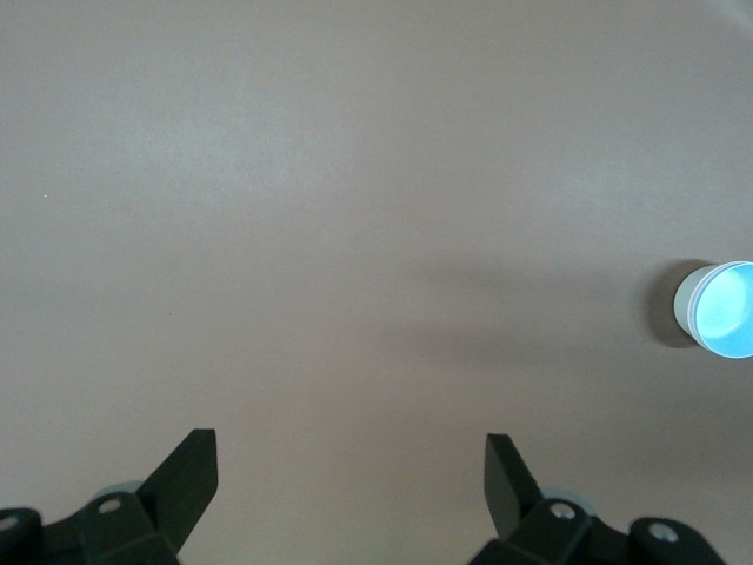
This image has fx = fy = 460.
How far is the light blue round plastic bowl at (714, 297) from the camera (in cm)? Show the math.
Physical size ≈ 10.8 cm
Edge pixels: (713, 265), (713, 352)
Apparent size = 352 - 265 = 87 px
Distance = focal length × physical size / apparent size = 460 × 10.8 / 87 = 57.1 cm
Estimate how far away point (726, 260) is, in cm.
59.3
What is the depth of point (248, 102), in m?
0.550
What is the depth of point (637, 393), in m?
0.618
